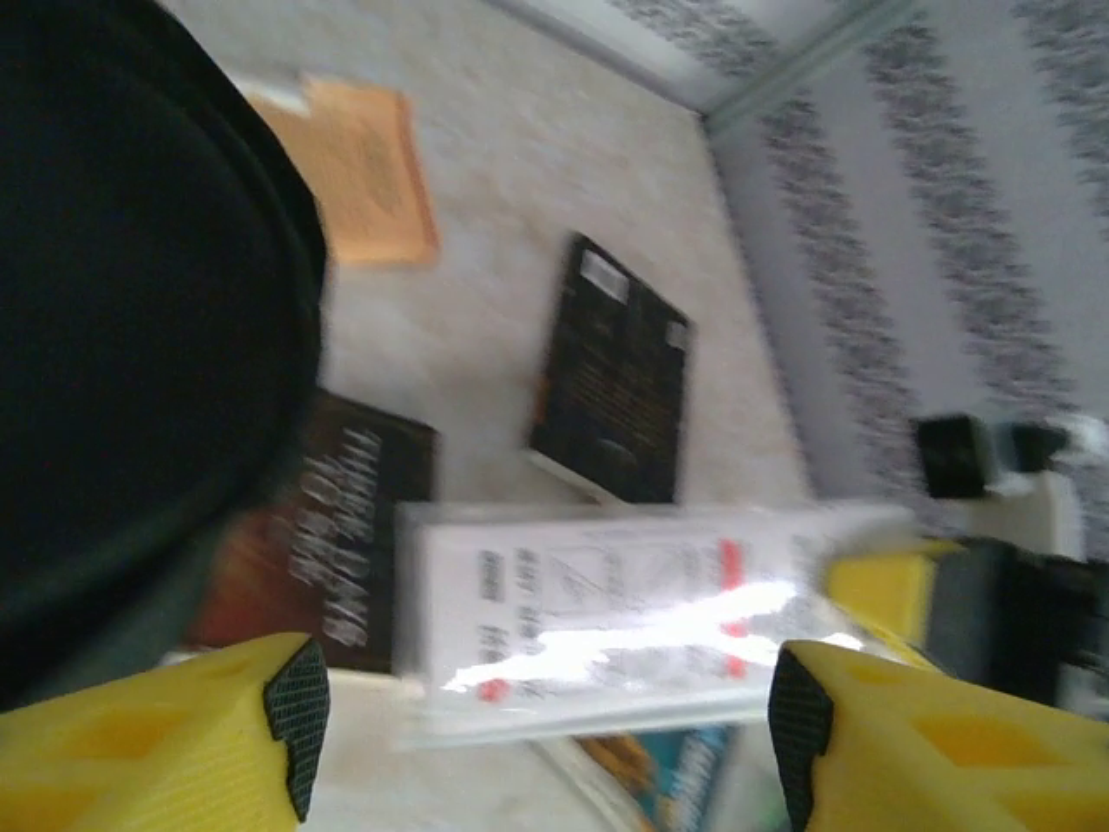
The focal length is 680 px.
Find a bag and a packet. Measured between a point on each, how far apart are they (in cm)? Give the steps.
Bag: at (137, 314), depth ≈ 22.4 cm
Packet: at (607, 605), depth ≈ 25.9 cm
Difference in the image plane ≈ 19.0 cm
Depth difference = 25.9 − 22.4 = 3.5 cm
Total distance = √(difference in the image plane² + depth difference²) = √(19.0² + 3.5²) = 19.3 cm
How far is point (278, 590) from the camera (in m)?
0.31
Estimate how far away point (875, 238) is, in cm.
75.5
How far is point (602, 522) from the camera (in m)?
0.27
